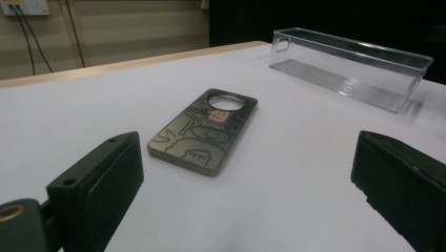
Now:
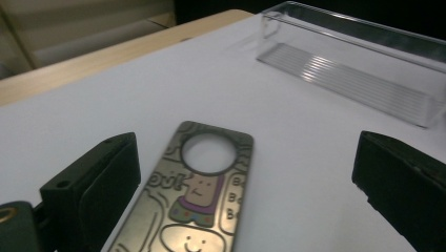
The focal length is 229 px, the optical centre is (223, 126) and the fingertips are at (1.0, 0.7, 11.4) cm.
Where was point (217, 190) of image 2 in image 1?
[228, 118]
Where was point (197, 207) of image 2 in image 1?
[215, 122]
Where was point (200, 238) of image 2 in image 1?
[215, 134]
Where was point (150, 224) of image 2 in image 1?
[185, 125]
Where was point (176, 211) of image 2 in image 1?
[201, 121]
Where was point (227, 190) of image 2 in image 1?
[235, 118]
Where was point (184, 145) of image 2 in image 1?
[210, 98]
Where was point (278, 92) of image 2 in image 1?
[282, 84]
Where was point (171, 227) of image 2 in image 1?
[198, 127]
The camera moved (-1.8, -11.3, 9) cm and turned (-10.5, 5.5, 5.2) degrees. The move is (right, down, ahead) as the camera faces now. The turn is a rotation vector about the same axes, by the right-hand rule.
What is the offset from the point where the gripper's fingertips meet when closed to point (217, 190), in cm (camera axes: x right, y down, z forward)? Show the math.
Match in image 1: (228, 118)
Lens distortion: small
With the camera's turn undone = (228, 118) rotated by (10.5, -5.5, -5.2) degrees = (203, 76)
Shift in y = 76 - 190 = -114 px
Pixels from centre = 76 - 126 = -50 px
Depth = (focal length × move down - pixels from centre × move ahead) / shift = (229 × (-11.3) - (-50) × 9) / (-114) = (-2587.7 - (-450)) / (-114) = -2137.7 / (-114) = 18.8 cm
Right of the camera = (x - centre x) × depth / focal length = (217 - 223) × 18.8 / 229 = -0.5 cm
Down from the camera = (y - centre y) × depth / focal length = (190 - 126) × 18.8 / 229 = 5.3 cm
From the fingertips = (right, down, depth) - fingertips = (-0.5, 5.3, 18.8) - (1.0, 0.7, 11.4) = (-1.5, 4.6, 7.4) cm
Would the fingertips close on that exact spot? no
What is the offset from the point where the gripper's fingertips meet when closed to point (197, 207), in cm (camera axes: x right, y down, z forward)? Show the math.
Match in image 1: (215, 122)
Lens distortion: small
With the camera's turn undone = (215, 122) rotated by (10.5, -5.5, -5.2) degrees = (190, 81)
Shift in y = 81 - 207 = -126 px
Pixels from centre = 81 - 126 = -45 px
Depth = (focal length × move down - pixels from centre × move ahead) / shift = (229 × (-11.3) - (-45) × 9) / (-126) = (-2587.7 - (-405)) / (-126) = -2182.7 / (-126) = 17.3 cm
Right of the camera = (x - centre x) × depth / focal length = (197 - 223) × 17.3 / 229 = -2.0 cm
Down from the camera = (y - centre y) × depth / focal length = (207 - 126) × 17.3 / 229 = 6.1 cm
From the fingertips = (right, down, depth) - fingertips = (-2.0, 6.1, 17.3) - (1.0, 0.7, 11.4) = (-3.0, 5.4, 5.9) cm
Would the fingertips close on that exact spot? no
